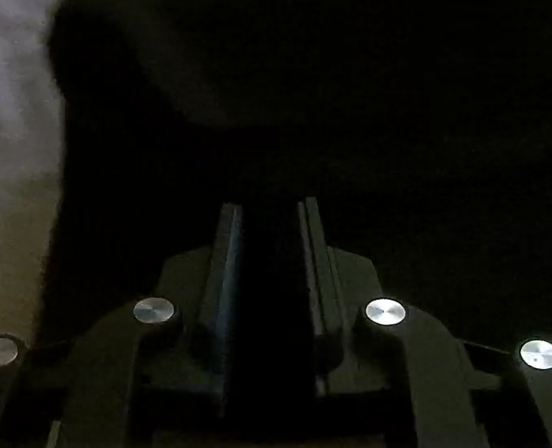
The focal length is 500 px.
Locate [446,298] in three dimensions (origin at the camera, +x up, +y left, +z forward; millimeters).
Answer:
(-23, -48, 137)

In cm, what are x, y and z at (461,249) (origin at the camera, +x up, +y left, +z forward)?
(-1.0, -5.4, 14.2)

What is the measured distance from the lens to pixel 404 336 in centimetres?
7.7

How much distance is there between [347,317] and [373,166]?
7.4cm

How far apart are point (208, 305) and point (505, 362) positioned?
0.050 m

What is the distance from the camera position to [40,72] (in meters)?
0.184

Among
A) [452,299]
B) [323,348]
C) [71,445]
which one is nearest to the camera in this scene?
[71,445]

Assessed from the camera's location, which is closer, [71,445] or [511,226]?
[71,445]

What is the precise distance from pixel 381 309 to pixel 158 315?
3.7 cm

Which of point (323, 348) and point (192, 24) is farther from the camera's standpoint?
point (192, 24)

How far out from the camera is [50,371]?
0.236ft

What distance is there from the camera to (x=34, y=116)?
176mm

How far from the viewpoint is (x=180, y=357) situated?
0.077 metres

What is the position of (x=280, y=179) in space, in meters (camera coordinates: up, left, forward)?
(0.013, -0.001, 0.147)

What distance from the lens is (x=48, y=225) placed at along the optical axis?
0.518 ft

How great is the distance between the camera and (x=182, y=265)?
0.099 metres

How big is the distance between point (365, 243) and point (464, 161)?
0.136 feet

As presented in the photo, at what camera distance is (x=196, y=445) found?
12.5cm

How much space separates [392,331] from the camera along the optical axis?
0.256 ft

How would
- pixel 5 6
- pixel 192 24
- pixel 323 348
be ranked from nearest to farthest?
pixel 323 348 < pixel 192 24 < pixel 5 6

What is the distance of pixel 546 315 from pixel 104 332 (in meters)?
0.121

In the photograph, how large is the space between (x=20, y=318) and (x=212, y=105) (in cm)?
9.3

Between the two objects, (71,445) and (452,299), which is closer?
(71,445)
